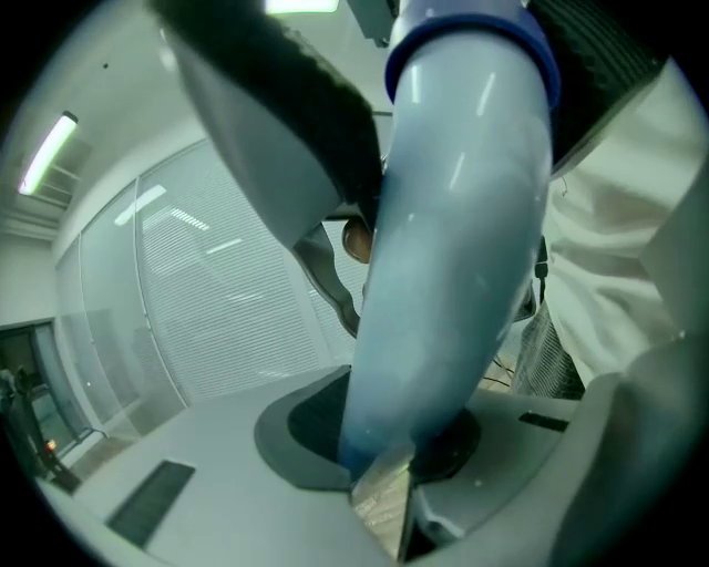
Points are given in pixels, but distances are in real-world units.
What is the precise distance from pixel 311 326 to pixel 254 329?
15.40 inches

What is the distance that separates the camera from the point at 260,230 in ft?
3.26

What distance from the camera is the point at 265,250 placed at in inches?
39.48

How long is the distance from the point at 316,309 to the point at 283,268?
0.35 metres

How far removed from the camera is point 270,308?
1.01 metres

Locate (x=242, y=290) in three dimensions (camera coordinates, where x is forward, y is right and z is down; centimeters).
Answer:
(96.5, -76.8, 4.9)

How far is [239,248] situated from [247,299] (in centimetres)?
34.3

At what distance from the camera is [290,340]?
104.2 cm

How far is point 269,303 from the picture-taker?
3.316 feet

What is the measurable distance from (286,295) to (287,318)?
6.08 inches

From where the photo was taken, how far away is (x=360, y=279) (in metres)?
1.16

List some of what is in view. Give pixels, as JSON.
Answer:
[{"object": "pale pole", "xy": [442, 255]}]

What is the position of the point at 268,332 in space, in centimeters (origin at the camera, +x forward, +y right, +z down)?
(100.6, -60.1, 32.9)

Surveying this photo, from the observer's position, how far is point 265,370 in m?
0.99

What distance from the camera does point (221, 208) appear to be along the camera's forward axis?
913mm
